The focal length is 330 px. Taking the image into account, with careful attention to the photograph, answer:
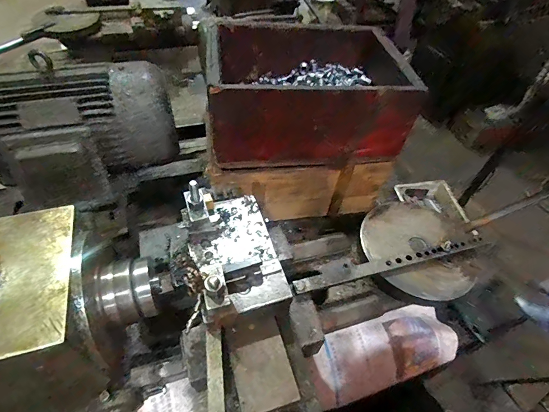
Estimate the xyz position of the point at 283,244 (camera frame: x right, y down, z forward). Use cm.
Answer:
(1.5, 6.1, 53.5)

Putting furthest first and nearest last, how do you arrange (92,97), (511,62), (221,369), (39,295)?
1. (511,62)
2. (92,97)
3. (221,369)
4. (39,295)

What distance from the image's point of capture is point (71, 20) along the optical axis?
104.9cm

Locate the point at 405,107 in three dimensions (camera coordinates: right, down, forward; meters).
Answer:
(0.216, -0.162, 0.551)

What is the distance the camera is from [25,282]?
30.7 centimetres

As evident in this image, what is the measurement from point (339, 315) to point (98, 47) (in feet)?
3.812

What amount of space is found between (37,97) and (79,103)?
6.1cm

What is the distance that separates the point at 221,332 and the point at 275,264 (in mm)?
108

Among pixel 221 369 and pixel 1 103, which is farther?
pixel 1 103

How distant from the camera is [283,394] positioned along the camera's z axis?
1.258ft

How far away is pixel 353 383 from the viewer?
1.723ft

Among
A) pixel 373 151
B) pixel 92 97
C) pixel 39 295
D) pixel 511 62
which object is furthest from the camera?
pixel 511 62

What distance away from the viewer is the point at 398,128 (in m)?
0.593

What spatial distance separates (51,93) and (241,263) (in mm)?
413

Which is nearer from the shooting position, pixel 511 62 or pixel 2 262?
pixel 2 262

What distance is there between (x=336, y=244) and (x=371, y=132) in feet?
0.684

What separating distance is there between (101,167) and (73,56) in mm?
803

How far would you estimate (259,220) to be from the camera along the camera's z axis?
1.611 feet

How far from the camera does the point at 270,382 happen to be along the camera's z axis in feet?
1.280

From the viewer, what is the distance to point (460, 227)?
593 millimetres

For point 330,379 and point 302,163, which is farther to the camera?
point 302,163

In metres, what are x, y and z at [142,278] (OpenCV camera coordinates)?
(-0.145, 0.080, 0.366)

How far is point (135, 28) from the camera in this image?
3.397 ft
